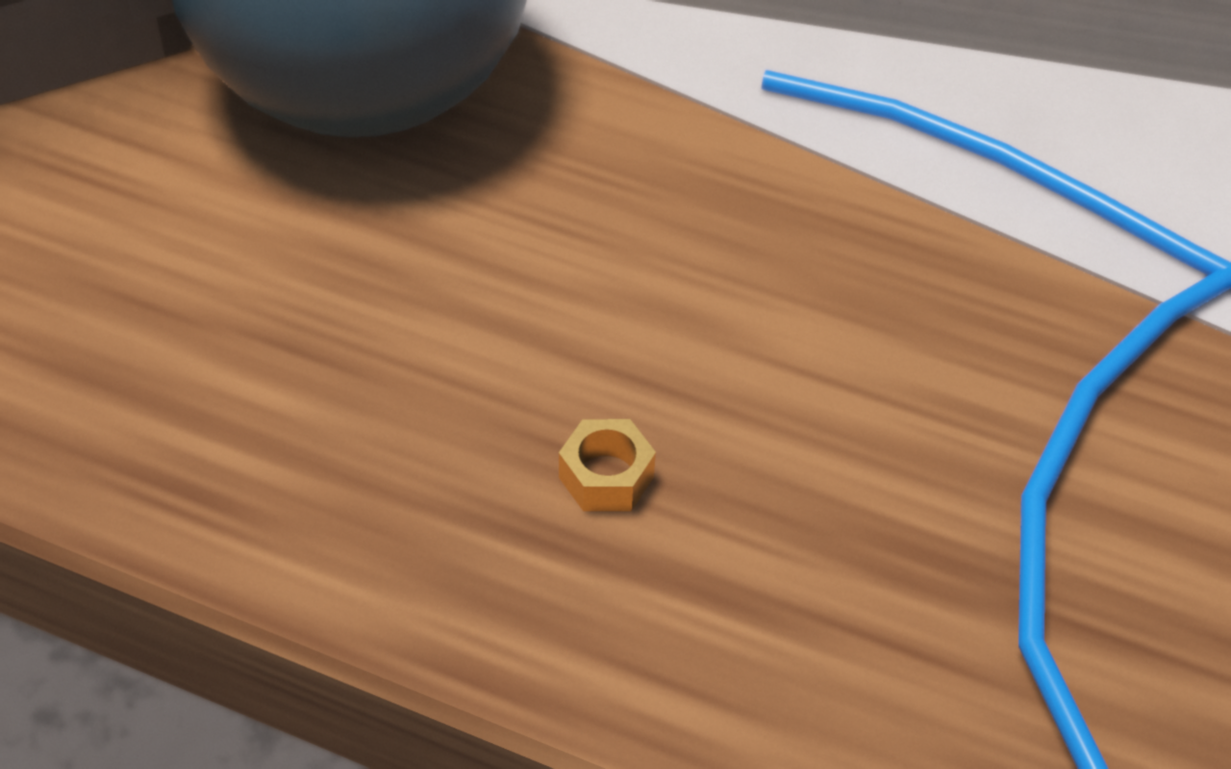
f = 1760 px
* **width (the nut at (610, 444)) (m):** 0.014
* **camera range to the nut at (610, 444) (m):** 0.275
